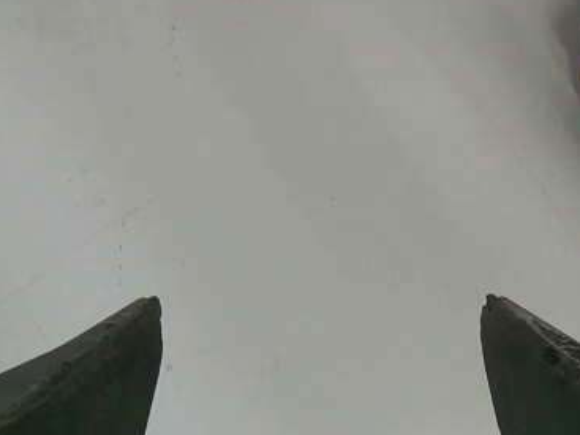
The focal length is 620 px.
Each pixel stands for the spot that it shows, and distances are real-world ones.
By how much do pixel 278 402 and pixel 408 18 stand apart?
346mm

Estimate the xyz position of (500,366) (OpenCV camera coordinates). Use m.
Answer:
(0.045, 0.032, 0.129)

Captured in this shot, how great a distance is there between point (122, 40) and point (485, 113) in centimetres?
31.2

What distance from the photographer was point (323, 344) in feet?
1.54

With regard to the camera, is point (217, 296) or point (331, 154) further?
point (331, 154)

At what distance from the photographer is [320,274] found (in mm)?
483

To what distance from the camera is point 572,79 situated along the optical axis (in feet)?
1.80

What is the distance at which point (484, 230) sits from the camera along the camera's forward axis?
505 millimetres

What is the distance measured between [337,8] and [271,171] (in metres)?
0.16

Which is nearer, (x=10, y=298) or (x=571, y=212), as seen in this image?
(x=10, y=298)

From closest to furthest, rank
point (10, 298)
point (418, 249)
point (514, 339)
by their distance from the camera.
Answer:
point (514, 339)
point (10, 298)
point (418, 249)

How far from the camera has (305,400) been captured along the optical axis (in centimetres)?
45.9

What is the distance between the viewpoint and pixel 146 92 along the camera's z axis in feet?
1.66

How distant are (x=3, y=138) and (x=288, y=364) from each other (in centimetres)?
27.7

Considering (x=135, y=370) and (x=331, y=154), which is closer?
(x=135, y=370)

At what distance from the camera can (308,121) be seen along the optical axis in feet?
1.68

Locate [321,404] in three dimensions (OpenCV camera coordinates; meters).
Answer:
(0.024, 0.140, 0.459)

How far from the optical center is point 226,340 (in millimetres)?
464

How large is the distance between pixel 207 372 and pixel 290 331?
68mm

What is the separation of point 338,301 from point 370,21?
0.25m

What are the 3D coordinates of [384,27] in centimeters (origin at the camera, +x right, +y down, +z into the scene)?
(8.4, -16.6, 54.2)

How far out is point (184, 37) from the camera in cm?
52.0

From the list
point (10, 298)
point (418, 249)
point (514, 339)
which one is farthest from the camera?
point (418, 249)
